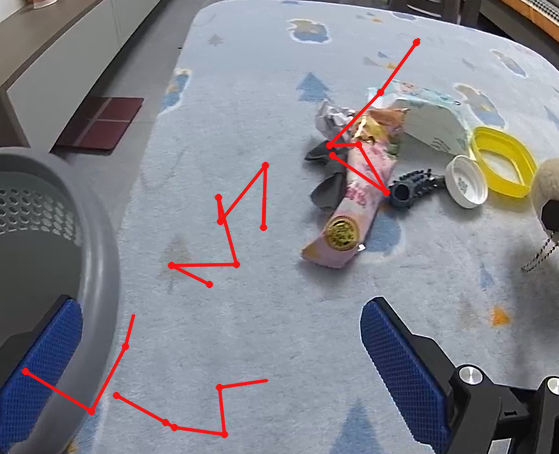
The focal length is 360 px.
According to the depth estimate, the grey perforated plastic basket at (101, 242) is 175 millimeters from the camera.
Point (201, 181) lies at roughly 235 millimeters from the camera.
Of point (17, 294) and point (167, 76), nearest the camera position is point (17, 294).
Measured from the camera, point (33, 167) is 210 millimeters away.
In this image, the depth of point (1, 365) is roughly 61 millimeters.
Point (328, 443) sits 144 millimeters from the camera.
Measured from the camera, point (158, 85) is 1084 millimeters away.
